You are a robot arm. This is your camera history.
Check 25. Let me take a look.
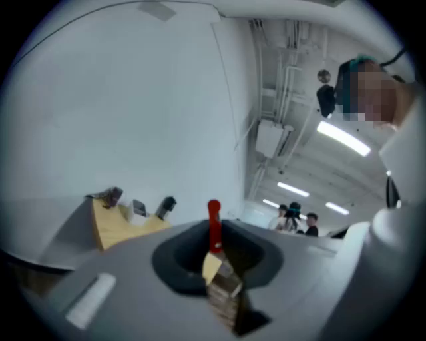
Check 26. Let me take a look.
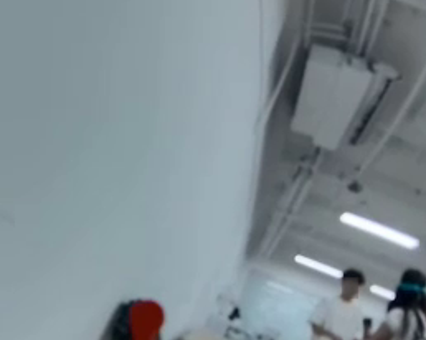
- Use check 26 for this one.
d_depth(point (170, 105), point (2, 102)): 0.33 m.
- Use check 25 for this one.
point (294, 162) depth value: 2.64 m.
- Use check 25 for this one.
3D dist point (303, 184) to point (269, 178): 1.43 m.
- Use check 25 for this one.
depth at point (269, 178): 4.03 m.
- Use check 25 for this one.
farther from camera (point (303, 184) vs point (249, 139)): Point (303, 184).
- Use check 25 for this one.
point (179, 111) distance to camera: 0.59 m.
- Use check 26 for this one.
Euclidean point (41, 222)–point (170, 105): 0.35 m.
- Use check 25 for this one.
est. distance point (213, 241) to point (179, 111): 0.72 m.
